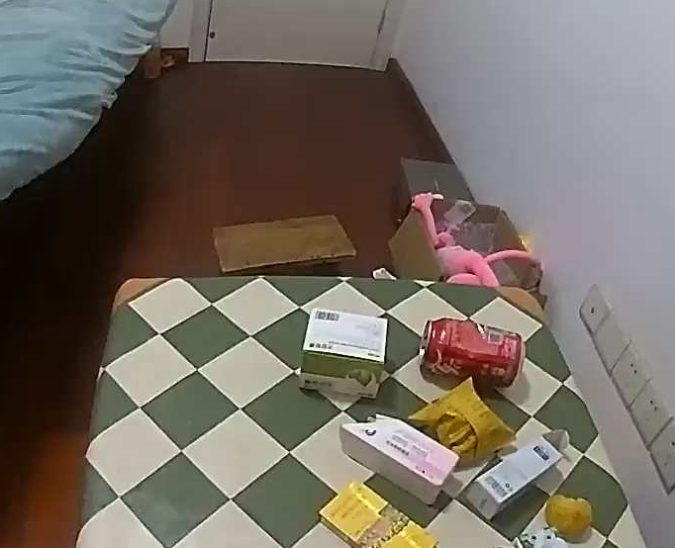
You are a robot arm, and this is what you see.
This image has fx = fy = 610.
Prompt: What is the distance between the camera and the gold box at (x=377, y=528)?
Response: 20.2 inches

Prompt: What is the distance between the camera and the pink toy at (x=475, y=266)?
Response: 50.0 inches

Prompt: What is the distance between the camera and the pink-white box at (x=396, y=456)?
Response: 21.7 inches

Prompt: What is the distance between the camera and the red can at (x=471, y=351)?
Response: 25.7 inches

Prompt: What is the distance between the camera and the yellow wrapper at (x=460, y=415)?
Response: 23.2 inches

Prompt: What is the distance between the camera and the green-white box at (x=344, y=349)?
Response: 24.5 inches

